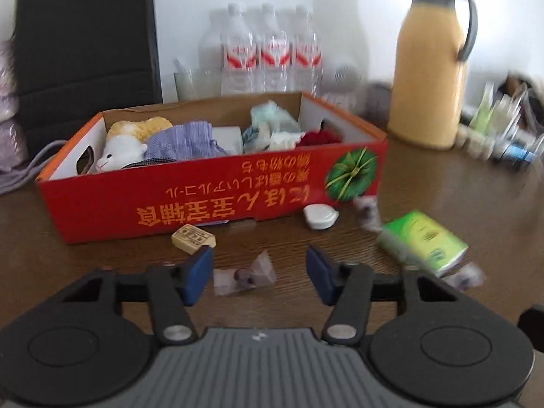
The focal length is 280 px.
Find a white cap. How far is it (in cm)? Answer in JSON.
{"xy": [317, 215], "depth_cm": 24.6}
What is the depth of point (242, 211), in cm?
24.7
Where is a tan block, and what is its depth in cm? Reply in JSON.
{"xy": [193, 238], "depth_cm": 22.0}
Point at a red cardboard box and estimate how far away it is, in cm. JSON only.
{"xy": [200, 200], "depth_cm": 23.0}
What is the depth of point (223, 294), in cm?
18.6
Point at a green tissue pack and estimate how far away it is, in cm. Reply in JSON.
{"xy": [425, 243], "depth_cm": 19.4}
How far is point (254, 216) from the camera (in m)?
0.254
